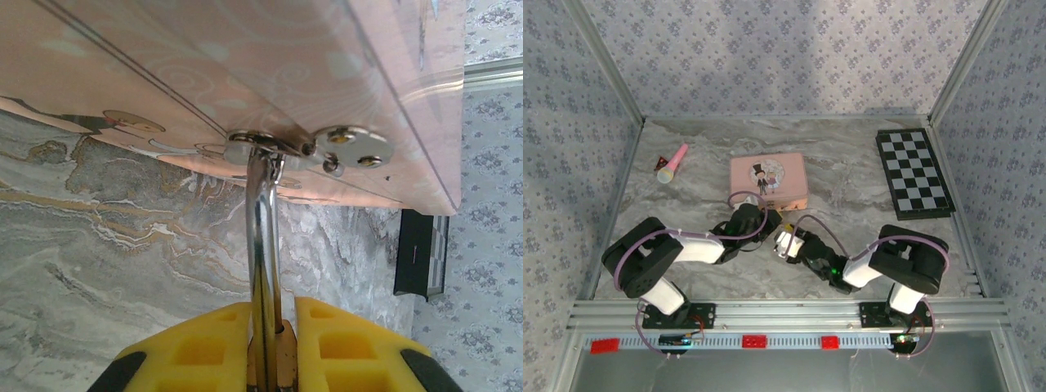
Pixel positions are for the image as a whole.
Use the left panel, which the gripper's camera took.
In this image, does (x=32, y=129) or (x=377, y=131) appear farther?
(x=32, y=129)

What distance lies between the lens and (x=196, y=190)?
0.444 ft

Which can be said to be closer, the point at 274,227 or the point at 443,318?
the point at 274,227

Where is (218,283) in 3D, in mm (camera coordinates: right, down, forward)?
(-22, 40, 149)

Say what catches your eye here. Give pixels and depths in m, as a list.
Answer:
- padlock (263, 245): 0.074 m

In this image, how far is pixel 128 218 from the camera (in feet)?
0.362

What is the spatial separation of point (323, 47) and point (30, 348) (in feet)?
0.348

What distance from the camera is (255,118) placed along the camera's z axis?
6.3 centimetres

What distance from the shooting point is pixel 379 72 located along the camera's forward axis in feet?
0.151

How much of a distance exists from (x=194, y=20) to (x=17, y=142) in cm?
7.3

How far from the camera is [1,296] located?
0.082 m

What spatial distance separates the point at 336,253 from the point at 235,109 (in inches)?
8.63

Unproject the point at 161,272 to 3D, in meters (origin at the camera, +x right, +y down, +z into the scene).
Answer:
(-0.040, 0.029, 0.123)

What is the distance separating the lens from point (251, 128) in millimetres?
69

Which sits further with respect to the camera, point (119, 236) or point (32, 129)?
point (119, 236)

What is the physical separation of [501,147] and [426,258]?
1.270 ft

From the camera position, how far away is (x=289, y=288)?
0.202m

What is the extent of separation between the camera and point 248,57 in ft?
0.144
